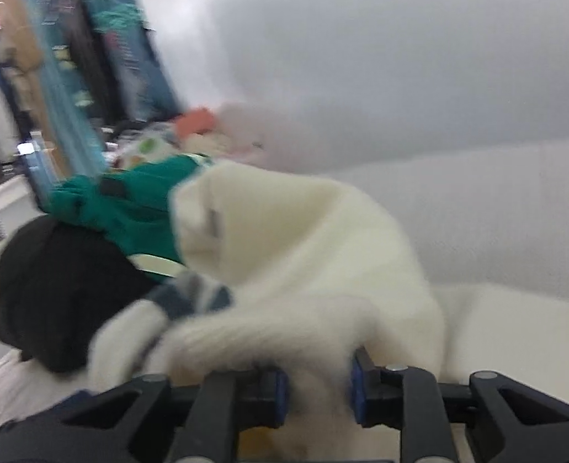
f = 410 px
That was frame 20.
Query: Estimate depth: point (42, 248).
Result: Somewhere near 1.9 feet.
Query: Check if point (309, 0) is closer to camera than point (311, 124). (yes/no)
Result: yes
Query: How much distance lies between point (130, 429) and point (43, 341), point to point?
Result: Looks like 2.0 feet.
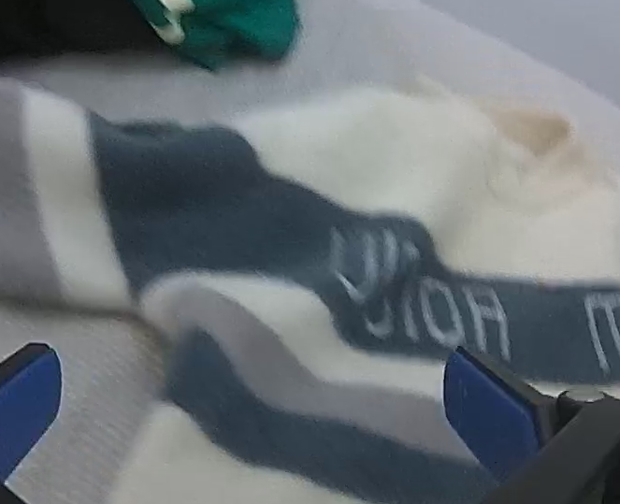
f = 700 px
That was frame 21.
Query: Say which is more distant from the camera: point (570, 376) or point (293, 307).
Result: That's point (570, 376).
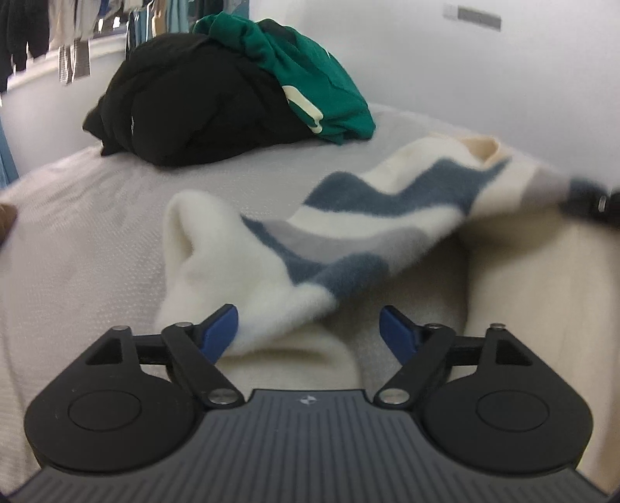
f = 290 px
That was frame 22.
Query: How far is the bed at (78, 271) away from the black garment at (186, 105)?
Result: Straight line: 0.9 feet.
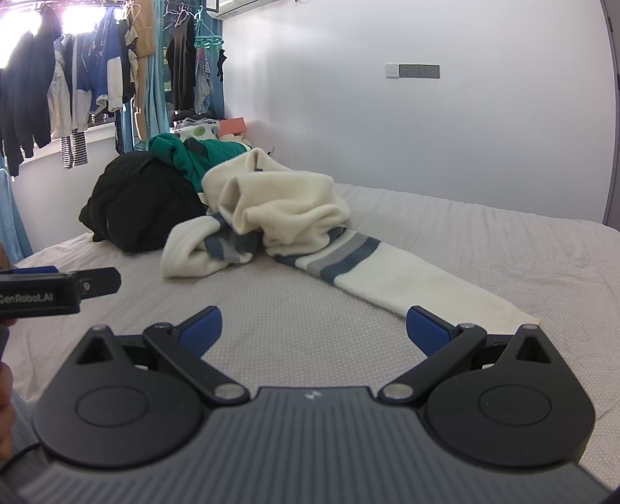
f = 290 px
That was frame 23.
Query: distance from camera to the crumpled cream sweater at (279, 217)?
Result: 1.6 feet.
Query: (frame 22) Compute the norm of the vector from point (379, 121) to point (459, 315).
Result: Looks like 1.8 feet.
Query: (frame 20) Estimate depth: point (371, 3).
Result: Looks like 5.1 feet.
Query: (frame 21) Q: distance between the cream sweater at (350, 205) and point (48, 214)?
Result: Roughly 0.5 feet.
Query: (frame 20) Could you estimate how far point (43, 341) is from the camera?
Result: It's about 1.8 feet away.
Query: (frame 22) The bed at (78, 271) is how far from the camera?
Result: Approximately 0.7 feet.
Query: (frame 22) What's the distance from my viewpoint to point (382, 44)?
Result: Estimated at 4.8 feet.
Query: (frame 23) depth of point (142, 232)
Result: Point (142, 232) sits about 1.8 feet away.
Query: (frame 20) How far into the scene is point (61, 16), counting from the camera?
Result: 5.2 feet.
